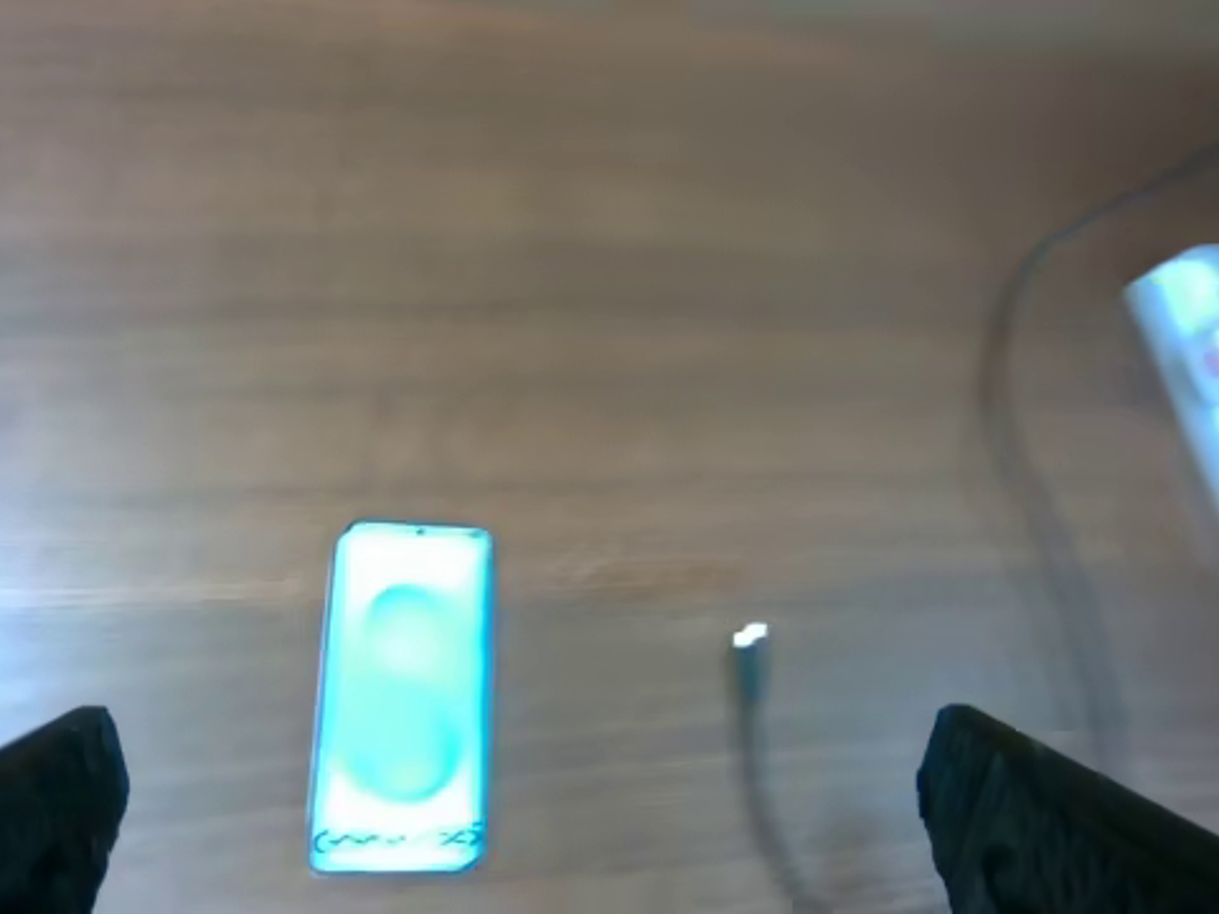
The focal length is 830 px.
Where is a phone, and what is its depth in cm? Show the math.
Position in the image: (407, 658)
Edges: (318, 695), (488, 701)
Size in pixels = √((488 − 318)² + (701 − 695)²) = 170 px
True size ≈ 7.4 cm
Depth = focal length × true size ÷ size in pixels = 830 × 7.4 ÷ 170 = 36.1 cm
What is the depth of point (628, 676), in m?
0.388
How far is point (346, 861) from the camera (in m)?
0.335
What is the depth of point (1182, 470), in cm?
49.9
